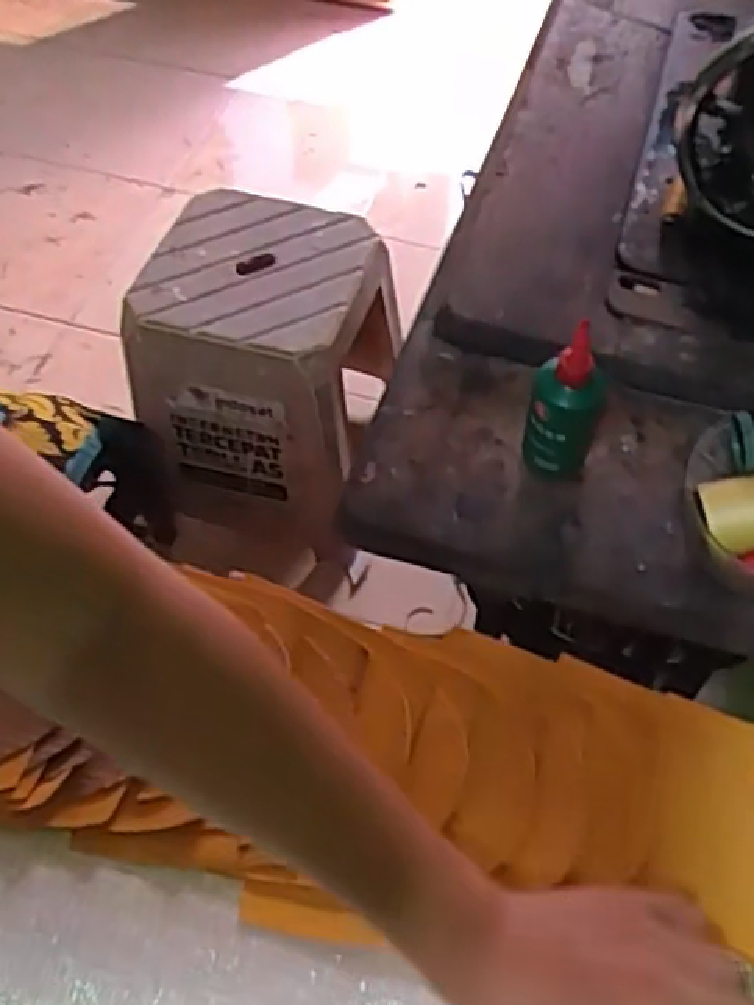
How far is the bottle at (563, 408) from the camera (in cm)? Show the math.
Endpoints: (584, 318), (554, 478)
Real size: about 9.9 cm
Size in pixels = sqrt((584 - 554)^2 + (478 - 318)^2) = 163 px
Focal length: about 960 px
Distance = focal length * real size / size in pixels = 960 * 9.9 / 163 = 58.3 cm
